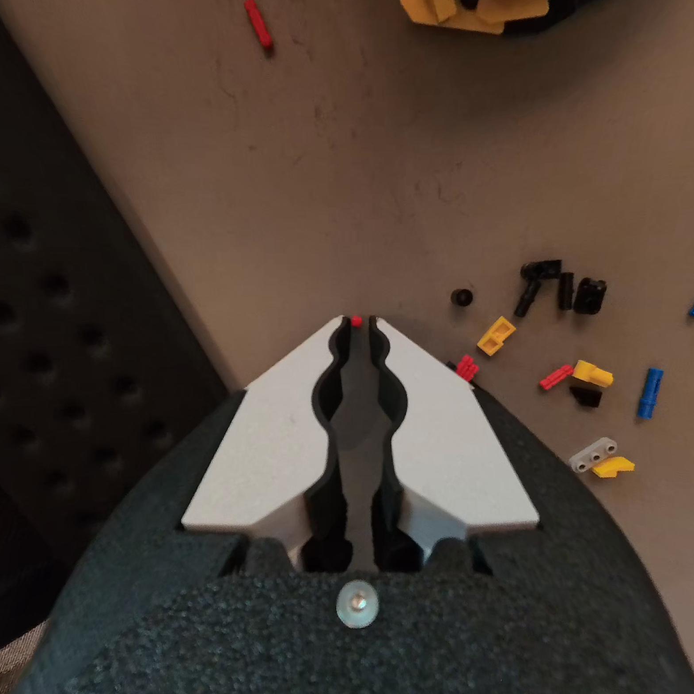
What's the 3D distance the surface at column 269, row 488 to the surface at column 465, row 271 (centimeters)? Answer in JSON.
Answer: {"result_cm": 12.4}
Is it more than 20 centimetres from the camera to the surface at column 574, row 265? Answer in JSON.
Answer: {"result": false}
Determine whether the surface at column 269, row 488 is positioned farther from the camera than the surface at column 93, row 114. Answer in JSON.
Answer: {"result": false}
distance camera the surface at column 128, row 248
Give it in centimeters. Answer in JSON.
Answer: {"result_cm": 14.7}
